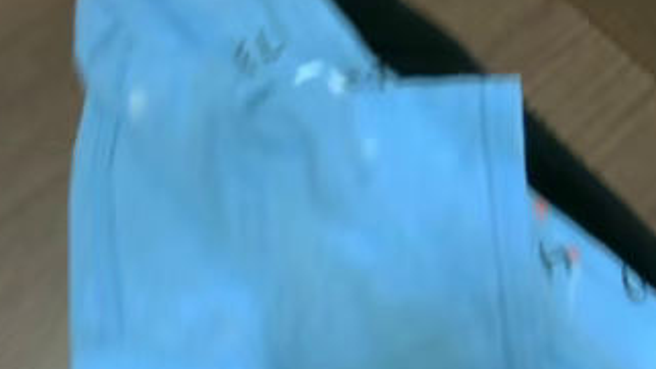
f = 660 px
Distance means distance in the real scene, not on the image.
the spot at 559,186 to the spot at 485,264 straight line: 0.059 meters.
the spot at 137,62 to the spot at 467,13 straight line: 0.177 meters.
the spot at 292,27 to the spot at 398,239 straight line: 0.124 meters.
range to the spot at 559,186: 0.331 meters.
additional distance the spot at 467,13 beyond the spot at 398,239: 0.056 meters.
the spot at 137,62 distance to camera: 0.340 meters.
